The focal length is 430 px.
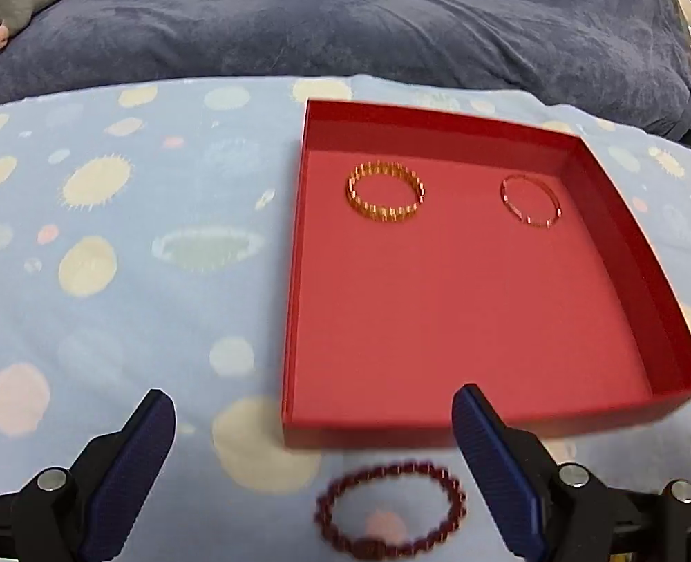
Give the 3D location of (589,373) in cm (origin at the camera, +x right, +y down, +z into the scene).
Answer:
(15.4, 5.8, 23.1)

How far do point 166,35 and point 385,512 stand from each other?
85.5 centimetres

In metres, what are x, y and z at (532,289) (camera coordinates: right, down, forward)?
(0.126, 0.006, 0.267)

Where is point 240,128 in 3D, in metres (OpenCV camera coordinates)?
(-0.090, -0.134, 0.349)

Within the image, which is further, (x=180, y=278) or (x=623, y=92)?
(x=623, y=92)

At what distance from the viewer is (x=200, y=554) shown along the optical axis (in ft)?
0.508

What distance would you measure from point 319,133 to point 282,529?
27.3 centimetres

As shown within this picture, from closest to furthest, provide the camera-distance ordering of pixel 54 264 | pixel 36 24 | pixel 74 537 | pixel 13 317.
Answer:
pixel 74 537 → pixel 13 317 → pixel 54 264 → pixel 36 24

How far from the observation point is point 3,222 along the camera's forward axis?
258 millimetres

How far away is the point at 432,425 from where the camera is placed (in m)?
0.158

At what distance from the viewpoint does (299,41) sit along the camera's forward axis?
0.722 m

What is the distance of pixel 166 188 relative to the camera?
0.964ft

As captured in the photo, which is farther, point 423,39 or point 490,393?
point 423,39

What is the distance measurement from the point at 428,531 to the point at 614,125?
52.5 centimetres

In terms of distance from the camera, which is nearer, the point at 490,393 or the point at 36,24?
the point at 490,393

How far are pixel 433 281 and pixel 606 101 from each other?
3.058 feet

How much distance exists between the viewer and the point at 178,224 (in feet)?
0.893

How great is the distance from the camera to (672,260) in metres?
0.306

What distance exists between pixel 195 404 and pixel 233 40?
0.737 metres

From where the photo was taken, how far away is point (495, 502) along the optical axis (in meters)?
0.086

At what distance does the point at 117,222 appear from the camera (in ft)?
0.878

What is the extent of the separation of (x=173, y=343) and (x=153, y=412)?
0.129 metres

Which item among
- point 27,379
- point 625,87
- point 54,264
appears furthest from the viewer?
point 625,87
